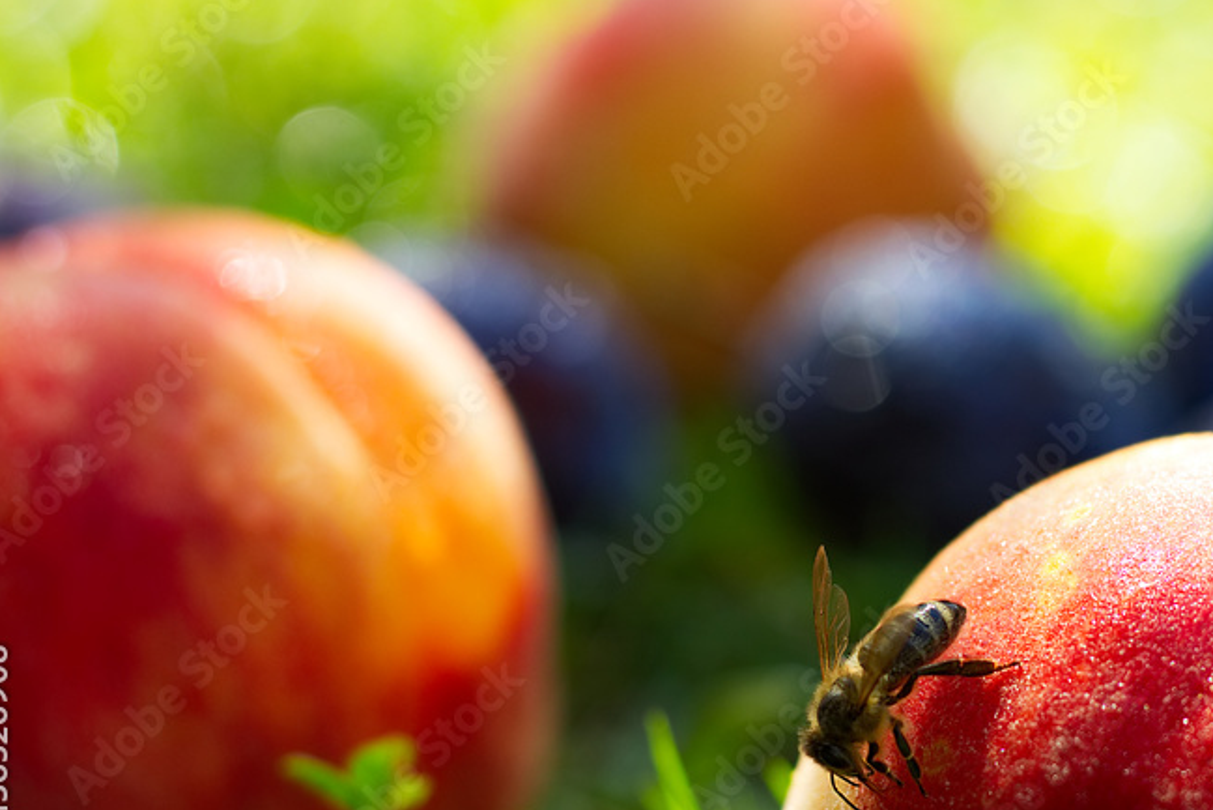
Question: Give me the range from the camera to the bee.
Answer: 7.2 in

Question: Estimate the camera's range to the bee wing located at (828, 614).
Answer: 7.5 in

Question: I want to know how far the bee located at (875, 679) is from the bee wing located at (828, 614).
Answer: 0.4 in

